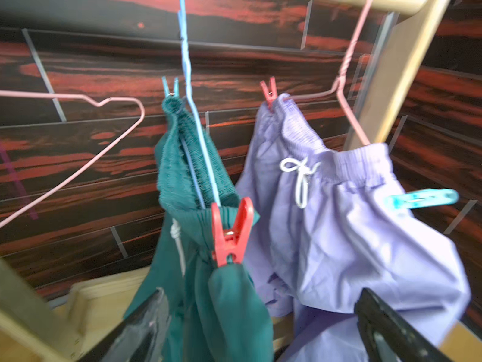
how far to the blue clothespin at <427, 198> from the fingertips
I need it in meters. Round it. Number only.
0.19
Shift the hand to face the red clothespin at <270, 96>: how much over and up or down? I need it in meters. Round it.
0.02 to the right, 0.05 up
Along the approach direction, how far is the red clothespin at <270, 96> past the fingertips? I need it in meters. Round it. Number only.
0.33
